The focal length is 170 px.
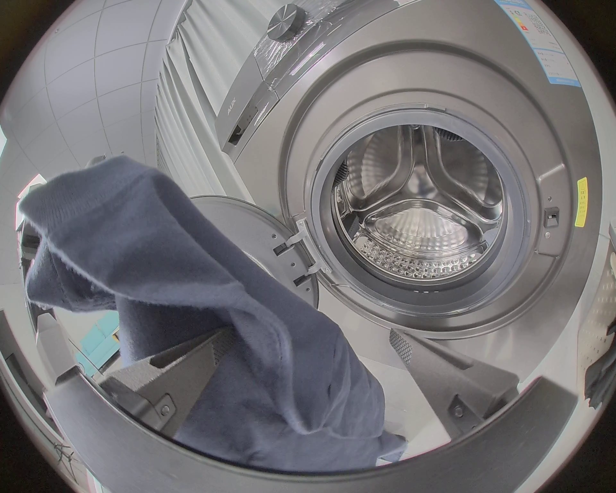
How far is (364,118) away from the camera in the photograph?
0.158 metres

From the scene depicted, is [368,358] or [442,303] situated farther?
[368,358]

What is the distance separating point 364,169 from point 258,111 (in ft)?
1.163

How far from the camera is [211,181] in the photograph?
1.218 metres

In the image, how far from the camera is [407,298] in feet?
0.948

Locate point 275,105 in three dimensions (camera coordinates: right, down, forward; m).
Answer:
(-0.049, -0.210, 0.201)

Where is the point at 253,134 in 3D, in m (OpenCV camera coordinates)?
(-0.100, -0.202, 0.261)

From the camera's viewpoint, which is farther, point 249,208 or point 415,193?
point 415,193

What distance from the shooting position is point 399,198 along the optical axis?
1.473 feet

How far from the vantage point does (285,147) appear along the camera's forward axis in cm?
24.7

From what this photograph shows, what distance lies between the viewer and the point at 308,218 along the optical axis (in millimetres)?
313

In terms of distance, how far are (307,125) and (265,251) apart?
22.6cm

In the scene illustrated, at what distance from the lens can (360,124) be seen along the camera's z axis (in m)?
0.164

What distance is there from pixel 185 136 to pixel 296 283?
1.724 metres

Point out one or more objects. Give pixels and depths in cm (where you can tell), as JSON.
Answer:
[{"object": "cloth", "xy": [192, 269]}, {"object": "open door", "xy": [250, 238], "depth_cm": 30.1}]

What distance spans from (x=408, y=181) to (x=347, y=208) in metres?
0.227

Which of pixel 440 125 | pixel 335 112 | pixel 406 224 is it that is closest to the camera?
pixel 440 125

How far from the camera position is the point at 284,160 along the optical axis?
0.267 meters
